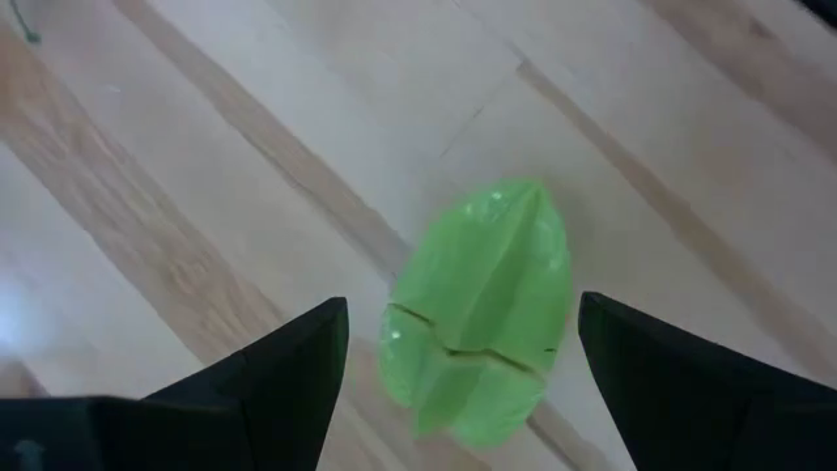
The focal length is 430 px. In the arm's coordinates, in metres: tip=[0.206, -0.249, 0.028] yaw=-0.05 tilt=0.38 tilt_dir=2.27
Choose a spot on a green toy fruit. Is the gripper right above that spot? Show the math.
Green toy fruit: pixel (478, 308)
Where the gripper would land: (463, 311)
Error right in the image ≈ 0.004 m
Error up in the image ≈ 0.001 m
Image right, in the arm's axes = (cos(yaw), sin(yaw)) = (cos(-0.05), sin(-0.05)) = (0.999, -0.050)
Image up, in the arm's axes = (-sin(yaw), cos(yaw)) = (0.050, 0.999)
Move = error right × image right + error up × image up = 0.004 × (0.999, -0.050) + 0.001 × (0.050, 0.999) = (0.004, 0.001) m
New position = tip + move = (0.206, -0.249) + (0.004, 0.001) = (0.210, -0.248) m
Length of the move = √(0.004² + 0.001²) = 0.004 m
Lined up (within 0.02 m)? 0.004 < 0.02, so yes
